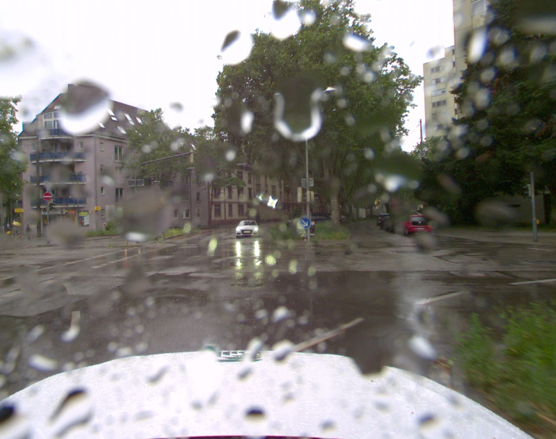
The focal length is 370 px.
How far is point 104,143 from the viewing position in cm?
4384

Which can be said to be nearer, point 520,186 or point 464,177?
point 520,186

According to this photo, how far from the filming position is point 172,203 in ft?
178

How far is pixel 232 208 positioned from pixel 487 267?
62.4m

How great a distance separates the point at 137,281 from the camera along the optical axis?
2094 cm

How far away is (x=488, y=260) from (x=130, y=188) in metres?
44.6

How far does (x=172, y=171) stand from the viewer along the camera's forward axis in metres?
46.6

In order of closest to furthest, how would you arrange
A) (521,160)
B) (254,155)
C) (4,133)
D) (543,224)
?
(521,160), (4,133), (543,224), (254,155)

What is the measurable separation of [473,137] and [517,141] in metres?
2.99

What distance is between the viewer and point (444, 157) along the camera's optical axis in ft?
114

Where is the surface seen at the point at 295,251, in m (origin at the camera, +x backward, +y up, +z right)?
(-19.76, -1.63, 0.73)

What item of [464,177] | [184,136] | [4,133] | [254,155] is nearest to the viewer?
[4,133]

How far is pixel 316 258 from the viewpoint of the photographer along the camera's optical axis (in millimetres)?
19755

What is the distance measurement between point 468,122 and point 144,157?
1285 inches

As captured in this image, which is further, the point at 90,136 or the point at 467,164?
the point at 90,136

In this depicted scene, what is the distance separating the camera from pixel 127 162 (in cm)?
4725

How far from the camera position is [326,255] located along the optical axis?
1963cm

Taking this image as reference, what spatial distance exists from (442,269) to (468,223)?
3008cm

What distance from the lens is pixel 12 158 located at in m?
28.9

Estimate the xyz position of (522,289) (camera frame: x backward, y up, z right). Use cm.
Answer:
(-749, -124, 431)

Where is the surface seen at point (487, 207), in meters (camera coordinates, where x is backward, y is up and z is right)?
(-39.27, 1.19, 19.63)

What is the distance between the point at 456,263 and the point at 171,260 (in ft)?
50.5

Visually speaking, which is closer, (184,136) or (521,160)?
(521,160)
